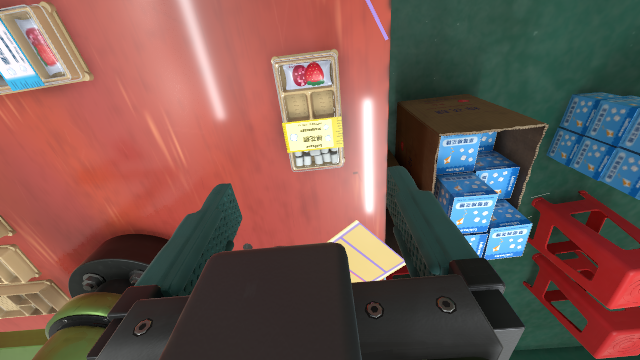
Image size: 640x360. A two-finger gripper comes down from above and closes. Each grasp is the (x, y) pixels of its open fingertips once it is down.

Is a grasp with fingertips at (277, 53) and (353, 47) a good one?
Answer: No

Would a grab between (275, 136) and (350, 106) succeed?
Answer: Yes

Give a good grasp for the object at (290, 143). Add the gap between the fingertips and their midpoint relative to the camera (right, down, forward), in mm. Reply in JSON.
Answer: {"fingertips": [[273, 120], [350, 111]], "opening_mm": 80, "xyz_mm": [-9, -66, 257]}

